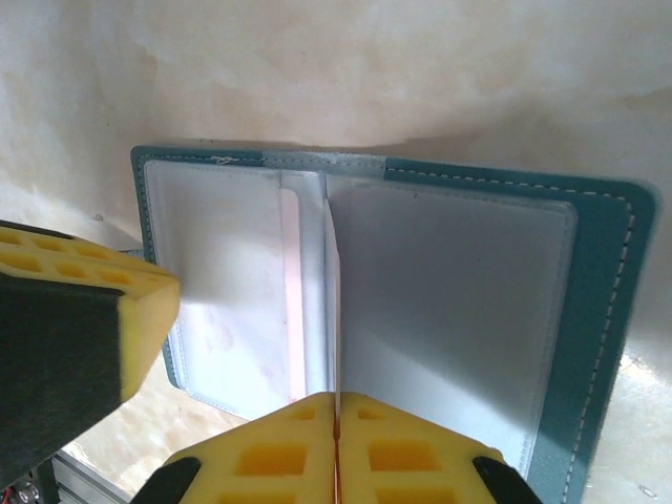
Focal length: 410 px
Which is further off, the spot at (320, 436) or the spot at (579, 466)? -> spot at (579, 466)
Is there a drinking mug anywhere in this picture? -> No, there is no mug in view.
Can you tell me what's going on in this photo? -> Yellow and black gripper fingers are positioned over an open teal holder with clear sleeves, lying on a pale mottled surface.
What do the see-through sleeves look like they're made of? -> Clear, flexible plastic
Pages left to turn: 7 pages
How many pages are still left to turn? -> There are 7 pages left to turn.
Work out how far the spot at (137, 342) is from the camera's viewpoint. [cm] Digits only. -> 11.5
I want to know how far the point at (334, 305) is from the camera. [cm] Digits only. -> 12.7
